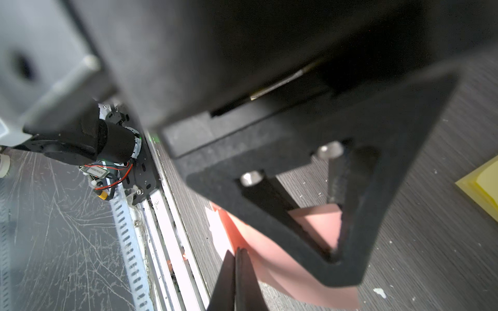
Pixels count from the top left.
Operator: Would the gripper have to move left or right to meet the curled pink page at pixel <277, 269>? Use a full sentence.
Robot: To reach the curled pink page at pixel <277, 269>, the hand has to go right.
